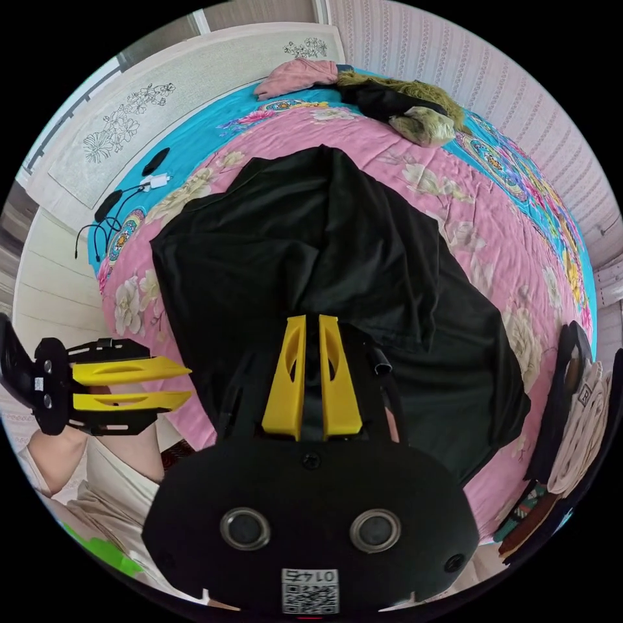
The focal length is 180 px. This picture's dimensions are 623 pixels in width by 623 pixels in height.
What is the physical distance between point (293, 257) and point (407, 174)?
1.074 ft

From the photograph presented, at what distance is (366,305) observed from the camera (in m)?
0.231

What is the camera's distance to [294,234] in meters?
0.266

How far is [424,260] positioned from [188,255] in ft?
1.242

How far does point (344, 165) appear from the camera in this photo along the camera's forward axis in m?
0.257

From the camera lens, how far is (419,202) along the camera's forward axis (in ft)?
0.907

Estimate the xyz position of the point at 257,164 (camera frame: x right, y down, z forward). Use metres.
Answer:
(-0.110, -0.323, 0.293)

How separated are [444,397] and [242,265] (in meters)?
0.364

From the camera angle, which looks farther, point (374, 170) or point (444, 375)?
point (374, 170)

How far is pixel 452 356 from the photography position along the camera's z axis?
8.90 inches

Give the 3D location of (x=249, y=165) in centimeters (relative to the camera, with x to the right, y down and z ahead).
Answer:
(-12.7, -32.3, 29.4)

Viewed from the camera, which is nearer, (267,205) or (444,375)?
(444,375)

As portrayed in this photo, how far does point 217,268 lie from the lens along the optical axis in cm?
25.2

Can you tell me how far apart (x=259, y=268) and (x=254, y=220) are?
0.333ft

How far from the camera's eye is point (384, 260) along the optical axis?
0.791ft

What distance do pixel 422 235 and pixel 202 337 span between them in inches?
14.58

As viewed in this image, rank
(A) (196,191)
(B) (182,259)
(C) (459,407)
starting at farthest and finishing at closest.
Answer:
(A) (196,191) → (B) (182,259) → (C) (459,407)

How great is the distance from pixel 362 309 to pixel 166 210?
0.497 m

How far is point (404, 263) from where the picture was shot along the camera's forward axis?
239 millimetres

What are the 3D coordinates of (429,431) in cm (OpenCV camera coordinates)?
(18.2, 17.1, 21.0)

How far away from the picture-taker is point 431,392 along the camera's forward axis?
0.219 m

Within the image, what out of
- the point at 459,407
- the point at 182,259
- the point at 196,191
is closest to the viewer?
the point at 459,407

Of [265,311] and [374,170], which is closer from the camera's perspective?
[265,311]
